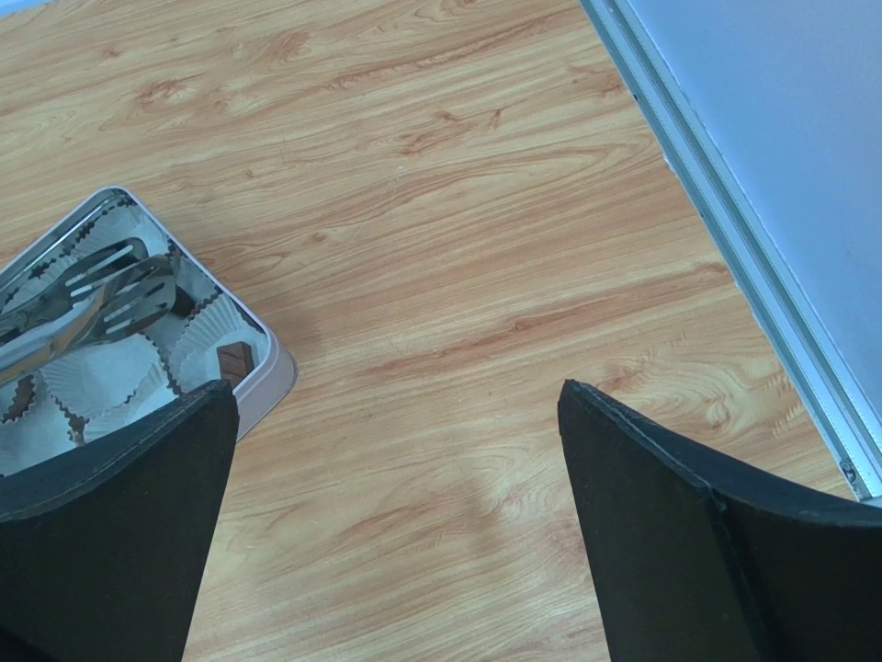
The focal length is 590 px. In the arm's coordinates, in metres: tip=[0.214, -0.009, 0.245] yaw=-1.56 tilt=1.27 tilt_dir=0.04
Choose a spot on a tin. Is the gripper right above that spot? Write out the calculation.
Tin: at (276, 370)
Going straight down, the gripper lands at: (433, 498)
Error right in the picture ≈ -0.093 m
Error up in the picture ≈ 0.073 m
Picture right, in the arm's axes = (cos(yaw), sin(yaw)) = (cos(-1.56), sin(-1.56)) = (0.011, -1.000)
Picture up, in the arm's axes = (-sin(yaw), cos(yaw)) = (1.000, 0.011)
Move = error right · picture right + error up · picture up = -0.093 · (0.011, -1.000) + 0.073 · (1.000, 0.011) = (0.072, 0.094) m
New position = tip + move = (0.214, -0.009) + (0.072, 0.094) = (0.286, 0.085) m
Length of the move = √(0.072² + 0.094²) = 0.118 m
Lined up (within 0.02 m)? 0.118 ≥ 0.02, so no
